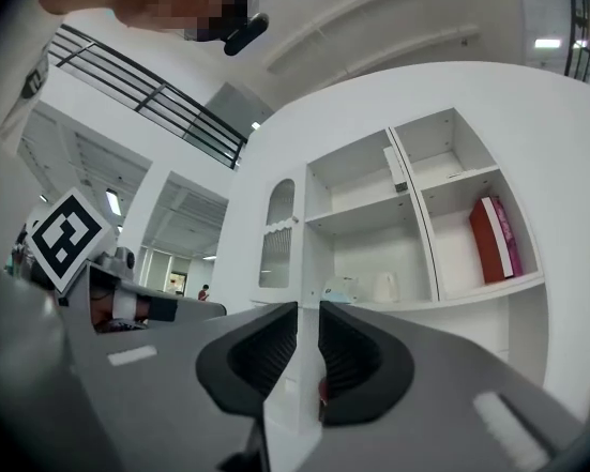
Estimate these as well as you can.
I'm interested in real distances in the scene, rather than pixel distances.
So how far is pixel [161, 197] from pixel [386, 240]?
283.8 cm.
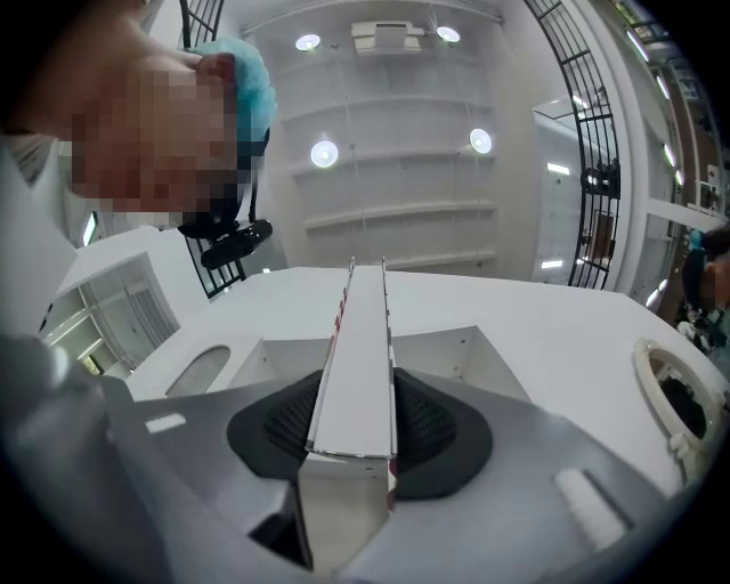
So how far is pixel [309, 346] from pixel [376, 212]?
354.6 cm.
